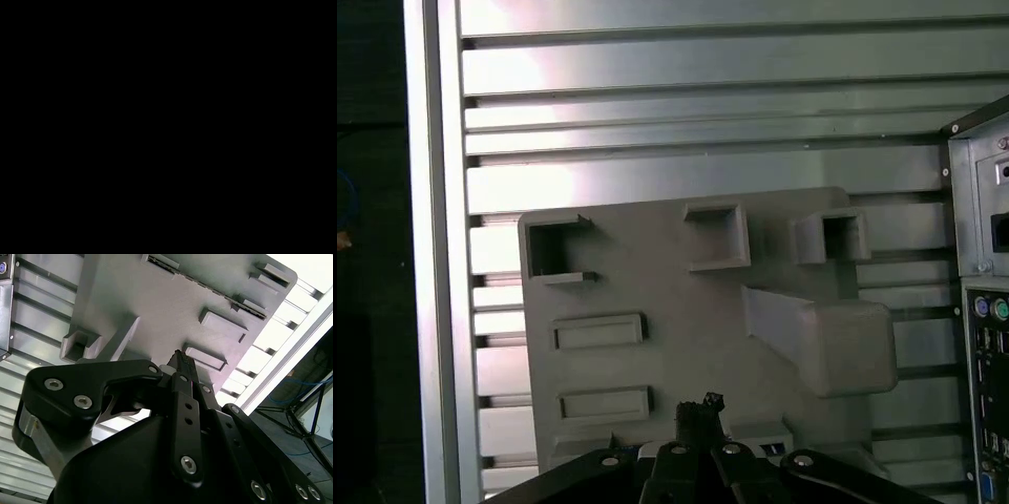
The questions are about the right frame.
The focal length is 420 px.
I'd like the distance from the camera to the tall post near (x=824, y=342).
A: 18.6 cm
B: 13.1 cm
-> B
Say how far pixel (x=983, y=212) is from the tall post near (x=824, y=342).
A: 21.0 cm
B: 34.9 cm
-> A
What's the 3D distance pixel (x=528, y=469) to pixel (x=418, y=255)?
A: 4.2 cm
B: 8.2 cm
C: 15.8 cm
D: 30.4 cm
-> C
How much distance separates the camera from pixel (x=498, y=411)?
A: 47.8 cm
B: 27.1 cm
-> B
